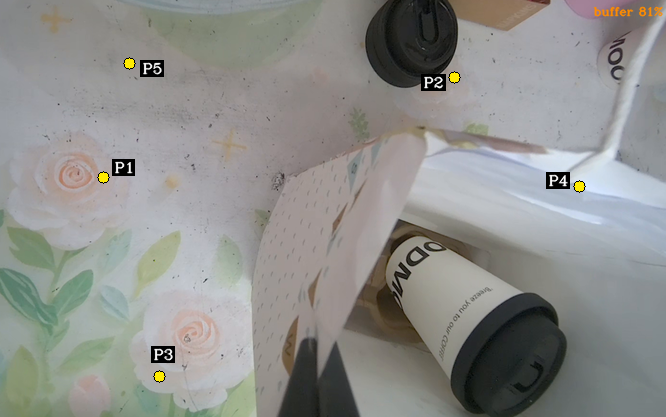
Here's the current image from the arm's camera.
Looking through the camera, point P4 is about 11.3cm away.
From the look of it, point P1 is 28.6cm from the camera.
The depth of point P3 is 30.9cm.
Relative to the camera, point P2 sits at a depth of 37.5cm.
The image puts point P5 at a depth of 28.6cm.
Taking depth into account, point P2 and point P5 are 34.8cm apart.
